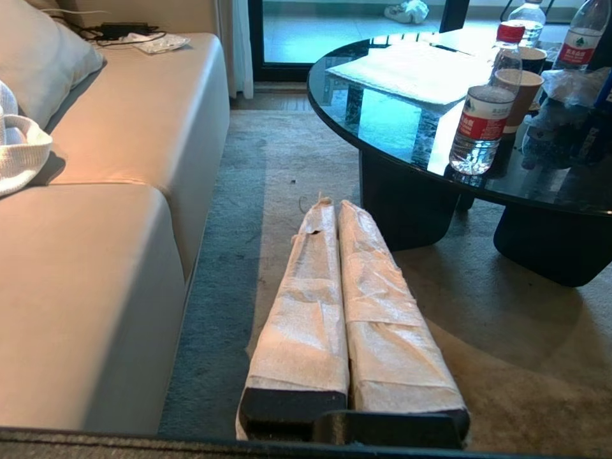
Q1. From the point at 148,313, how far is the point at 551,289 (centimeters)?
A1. The 3D distance between the point at 148,313 and the point at 551,289 comes to 96.7 cm.

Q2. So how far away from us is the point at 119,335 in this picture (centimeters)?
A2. The camera is separated from the point at 119,335 by 42.9 cm.

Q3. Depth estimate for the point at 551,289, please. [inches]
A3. Measured from the camera, the point at 551,289 is 41.0 in away.

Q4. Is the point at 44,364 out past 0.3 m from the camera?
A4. yes

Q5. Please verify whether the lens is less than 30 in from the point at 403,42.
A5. no

